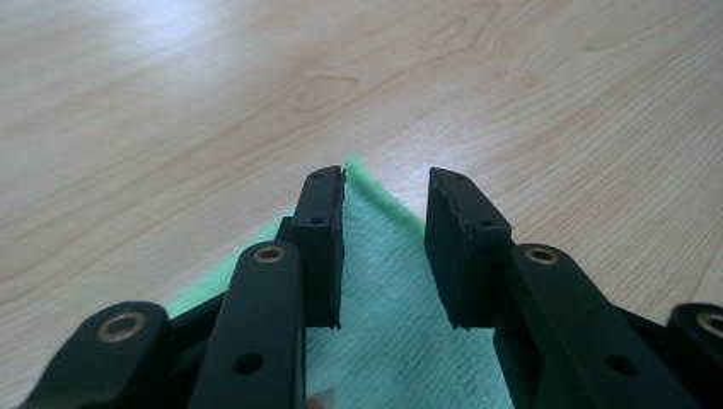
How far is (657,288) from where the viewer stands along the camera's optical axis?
136 millimetres

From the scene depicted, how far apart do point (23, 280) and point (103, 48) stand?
96mm

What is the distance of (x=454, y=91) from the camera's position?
16.4 centimetres

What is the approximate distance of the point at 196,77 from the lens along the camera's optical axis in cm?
15.0

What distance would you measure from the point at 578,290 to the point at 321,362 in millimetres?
75

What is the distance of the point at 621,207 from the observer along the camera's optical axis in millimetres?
149

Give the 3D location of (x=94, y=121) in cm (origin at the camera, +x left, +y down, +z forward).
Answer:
(9.8, -3.0, 13.5)

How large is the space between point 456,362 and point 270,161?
9.4 cm

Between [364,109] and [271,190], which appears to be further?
[364,109]

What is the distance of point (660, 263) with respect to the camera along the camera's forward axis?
14.0cm

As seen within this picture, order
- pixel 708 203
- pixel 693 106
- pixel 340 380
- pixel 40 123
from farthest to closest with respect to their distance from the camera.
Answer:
pixel 693 106, pixel 708 203, pixel 40 123, pixel 340 380

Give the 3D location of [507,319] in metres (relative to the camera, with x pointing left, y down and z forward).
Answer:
(-0.030, 0.024, 0.075)

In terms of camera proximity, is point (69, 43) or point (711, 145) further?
point (711, 145)

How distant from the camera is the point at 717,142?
17.3cm

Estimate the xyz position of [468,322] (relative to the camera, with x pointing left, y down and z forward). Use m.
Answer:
(-0.024, 0.027, 0.082)

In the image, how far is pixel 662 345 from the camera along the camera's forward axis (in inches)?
2.46

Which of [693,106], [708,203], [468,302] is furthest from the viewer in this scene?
[693,106]

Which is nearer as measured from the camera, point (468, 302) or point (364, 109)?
point (468, 302)

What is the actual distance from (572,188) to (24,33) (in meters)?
0.230

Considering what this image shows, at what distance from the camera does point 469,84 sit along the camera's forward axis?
16.8 cm

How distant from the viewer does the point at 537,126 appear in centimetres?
16.2

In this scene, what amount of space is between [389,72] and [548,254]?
116mm

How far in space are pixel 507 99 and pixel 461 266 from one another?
0.115 m
